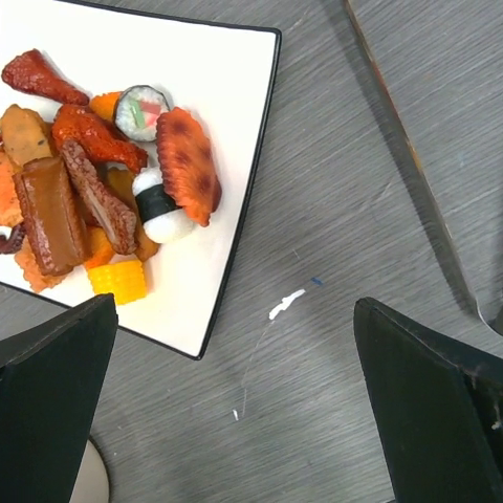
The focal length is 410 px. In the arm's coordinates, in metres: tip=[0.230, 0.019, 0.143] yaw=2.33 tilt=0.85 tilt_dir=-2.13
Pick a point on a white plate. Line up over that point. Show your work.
White plate: pixel (216, 68)
Spot straight below the gripper: (291, 271)
Gap right in the image ≈ -0.044 m
Gap up in the image ≈ 0.130 m
Image right, in the arm's axes = (cos(yaw), sin(yaw)) = (cos(2.33), sin(2.33)) = (-0.688, 0.725)
Image up, in the arm's axes = (-sin(yaw), cos(yaw)) = (-0.725, -0.688)
Move = gap right × image right + gap up × image up = -0.044 × (-0.688, 0.725) + 0.130 × (-0.725, -0.688) = (-0.064, -0.121) m
Target = tip + move = (0.230, 0.019) + (-0.064, -0.121) = (0.166, -0.102) m
Length of the move = √((-0.064)² + (-0.121)²) = 0.137 m
Lined up before the move (within 0.02 m)? 0.137 ≥ 0.02, so no
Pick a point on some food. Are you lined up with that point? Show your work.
Food: pixel (193, 186)
Spot straight below the gripper: (291, 271)
Gap right in the image ≈ -0.051 m
Gap up in the image ≈ 0.054 m
Image right, in the arm's axes = (cos(yaw), sin(yaw)) = (cos(2.33), sin(2.33)) = (-0.688, 0.725)
Image up, in the arm's axes = (-sin(yaw), cos(yaw)) = (-0.725, -0.688)
Move = gap right × image right + gap up × image up = -0.051 × (-0.688, 0.725) + 0.054 × (-0.725, -0.688) = (-0.004, -0.074) m
Target = tip + move = (0.230, 0.019) + (-0.004, -0.074) = (0.226, -0.055) m
Length of the move = √((-0.004)² + (-0.074)²) = 0.074 m
Lined up (within 0.02 m)? 0.074 ≥ 0.02, so no
